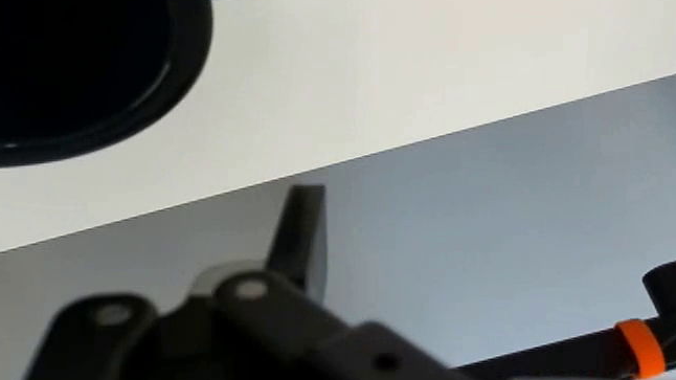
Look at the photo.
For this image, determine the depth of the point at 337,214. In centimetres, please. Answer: 114.9 centimetres
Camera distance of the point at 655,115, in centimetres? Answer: 118.4 centimetres
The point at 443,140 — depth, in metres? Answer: 1.188 metres
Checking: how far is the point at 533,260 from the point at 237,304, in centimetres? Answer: 103.8 centimetres
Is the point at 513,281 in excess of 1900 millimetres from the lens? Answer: no
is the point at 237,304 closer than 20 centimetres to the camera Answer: yes
